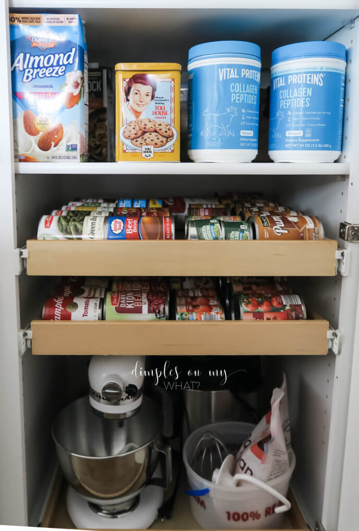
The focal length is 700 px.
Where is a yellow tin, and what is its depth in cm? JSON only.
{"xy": [147, 111], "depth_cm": 119.8}
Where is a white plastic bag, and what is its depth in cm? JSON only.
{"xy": [268, 441], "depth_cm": 132.0}
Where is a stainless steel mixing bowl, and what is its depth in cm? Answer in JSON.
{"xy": [109, 450], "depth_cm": 144.0}
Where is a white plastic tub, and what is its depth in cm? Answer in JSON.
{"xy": [306, 102], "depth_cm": 118.6}
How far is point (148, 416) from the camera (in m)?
1.46
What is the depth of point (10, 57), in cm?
116.7
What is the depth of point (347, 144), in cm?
121.2
